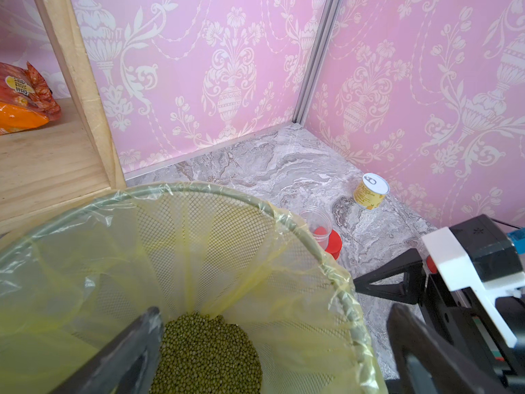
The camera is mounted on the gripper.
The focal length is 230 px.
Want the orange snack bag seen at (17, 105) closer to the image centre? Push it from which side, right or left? left
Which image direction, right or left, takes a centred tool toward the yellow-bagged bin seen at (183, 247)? left
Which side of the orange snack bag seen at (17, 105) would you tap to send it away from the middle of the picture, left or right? right
